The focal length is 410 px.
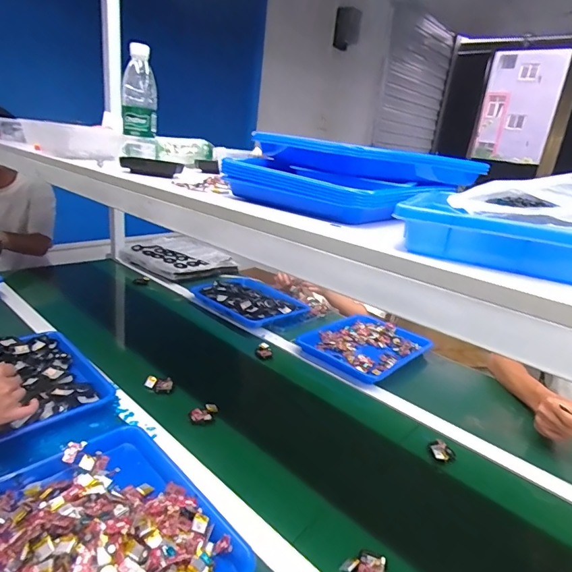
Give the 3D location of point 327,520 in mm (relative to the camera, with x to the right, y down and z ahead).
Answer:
(56, 319, 562)

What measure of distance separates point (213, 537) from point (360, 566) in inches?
7.35

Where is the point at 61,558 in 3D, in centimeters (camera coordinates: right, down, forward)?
(-25.0, 30.4, 46.1)

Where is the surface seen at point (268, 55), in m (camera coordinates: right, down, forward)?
(-0.093, -1.249, 2.238)

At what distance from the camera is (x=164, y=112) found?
806 mm

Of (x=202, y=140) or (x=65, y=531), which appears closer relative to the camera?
(x=65, y=531)

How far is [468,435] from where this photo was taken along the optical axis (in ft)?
2.45

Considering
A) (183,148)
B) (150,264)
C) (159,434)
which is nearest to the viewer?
(159,434)

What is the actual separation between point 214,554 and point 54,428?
13.68 inches

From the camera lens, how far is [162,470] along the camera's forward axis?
618 mm

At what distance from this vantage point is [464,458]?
0.78 m

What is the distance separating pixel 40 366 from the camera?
2.605 ft

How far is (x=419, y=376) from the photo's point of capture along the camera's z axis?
1008mm

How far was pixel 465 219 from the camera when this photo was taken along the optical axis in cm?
34.3

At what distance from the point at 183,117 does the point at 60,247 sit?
1.30 meters

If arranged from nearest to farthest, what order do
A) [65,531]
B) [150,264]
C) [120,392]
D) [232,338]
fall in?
[65,531] → [120,392] → [232,338] → [150,264]

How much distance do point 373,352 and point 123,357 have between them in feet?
2.93

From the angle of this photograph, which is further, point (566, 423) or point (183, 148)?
point (183, 148)

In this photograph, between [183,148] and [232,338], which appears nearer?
[183,148]

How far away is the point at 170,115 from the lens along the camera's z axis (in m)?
0.83

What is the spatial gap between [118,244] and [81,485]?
3.838 ft

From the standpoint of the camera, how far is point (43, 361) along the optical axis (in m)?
0.81

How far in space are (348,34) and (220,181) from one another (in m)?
2.30
